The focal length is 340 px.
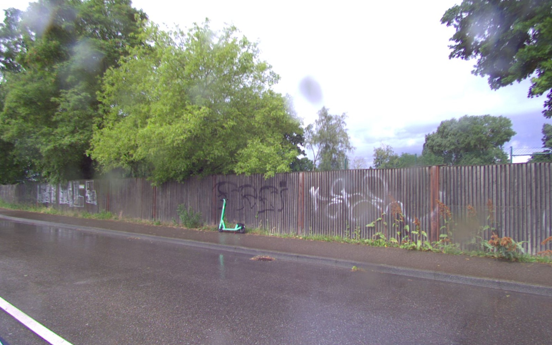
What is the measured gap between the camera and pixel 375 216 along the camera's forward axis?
9.47 meters

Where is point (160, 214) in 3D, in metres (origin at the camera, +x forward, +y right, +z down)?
(15.24, -5.15, 1.83)

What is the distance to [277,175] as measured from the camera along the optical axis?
11.5m

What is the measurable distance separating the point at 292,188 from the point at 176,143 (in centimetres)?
429

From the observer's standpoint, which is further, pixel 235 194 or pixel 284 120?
pixel 284 120

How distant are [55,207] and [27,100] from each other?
873 centimetres

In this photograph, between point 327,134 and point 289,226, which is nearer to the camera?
point 289,226

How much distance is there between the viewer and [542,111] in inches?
561

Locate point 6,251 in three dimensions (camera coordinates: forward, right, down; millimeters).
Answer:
(9028, -7132, 2023)

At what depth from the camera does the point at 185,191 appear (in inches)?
566

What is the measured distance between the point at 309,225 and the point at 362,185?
6.90 feet

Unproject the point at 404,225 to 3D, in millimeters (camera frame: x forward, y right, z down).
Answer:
(8944, 3370, 1349)

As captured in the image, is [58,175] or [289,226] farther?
[58,175]

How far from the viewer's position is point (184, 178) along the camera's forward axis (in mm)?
14125

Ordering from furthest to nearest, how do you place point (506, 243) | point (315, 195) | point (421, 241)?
point (315, 195), point (421, 241), point (506, 243)

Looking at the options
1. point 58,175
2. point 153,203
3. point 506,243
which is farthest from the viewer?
point 58,175

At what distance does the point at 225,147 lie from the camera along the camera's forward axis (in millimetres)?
13081

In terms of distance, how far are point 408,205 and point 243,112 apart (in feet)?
22.7

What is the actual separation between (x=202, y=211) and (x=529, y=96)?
1462 cm

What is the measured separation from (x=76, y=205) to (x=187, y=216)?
10.7 meters

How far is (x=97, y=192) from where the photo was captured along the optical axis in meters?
18.6

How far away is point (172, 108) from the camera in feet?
37.5

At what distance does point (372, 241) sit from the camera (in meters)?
9.20
